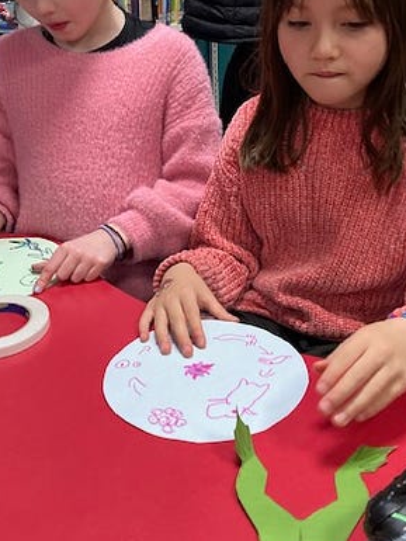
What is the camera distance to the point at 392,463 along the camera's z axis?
1.95 feet

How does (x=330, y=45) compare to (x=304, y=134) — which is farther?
(x=304, y=134)

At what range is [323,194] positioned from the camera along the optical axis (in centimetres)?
91

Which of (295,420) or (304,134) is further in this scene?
(304,134)

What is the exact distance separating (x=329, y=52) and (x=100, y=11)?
17.8 inches

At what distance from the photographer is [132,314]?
84 cm

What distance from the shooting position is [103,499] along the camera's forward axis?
575 mm

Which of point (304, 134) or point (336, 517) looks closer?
point (336, 517)

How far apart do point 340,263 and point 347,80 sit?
0.22m

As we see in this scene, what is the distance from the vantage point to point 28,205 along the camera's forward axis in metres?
1.13

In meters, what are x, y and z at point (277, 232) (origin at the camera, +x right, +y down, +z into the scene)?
(0.09, -0.05, 0.96)

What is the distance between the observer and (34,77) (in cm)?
110

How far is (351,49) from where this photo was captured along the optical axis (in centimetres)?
78

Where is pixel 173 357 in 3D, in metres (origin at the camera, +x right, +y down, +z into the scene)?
(-0.03, 0.08, 0.76)

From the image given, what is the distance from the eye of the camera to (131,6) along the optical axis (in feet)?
7.48

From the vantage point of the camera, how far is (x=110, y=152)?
1.09 m

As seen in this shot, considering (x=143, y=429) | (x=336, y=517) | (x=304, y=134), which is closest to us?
(x=336, y=517)

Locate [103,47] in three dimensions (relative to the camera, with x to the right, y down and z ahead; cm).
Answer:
(-15, -33, 111)

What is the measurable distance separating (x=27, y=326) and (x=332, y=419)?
338 millimetres

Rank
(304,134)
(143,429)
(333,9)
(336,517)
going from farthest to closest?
1. (304,134)
2. (333,9)
3. (143,429)
4. (336,517)

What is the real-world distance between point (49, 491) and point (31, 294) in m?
0.34

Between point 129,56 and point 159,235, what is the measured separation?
0.88ft

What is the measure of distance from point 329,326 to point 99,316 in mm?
281
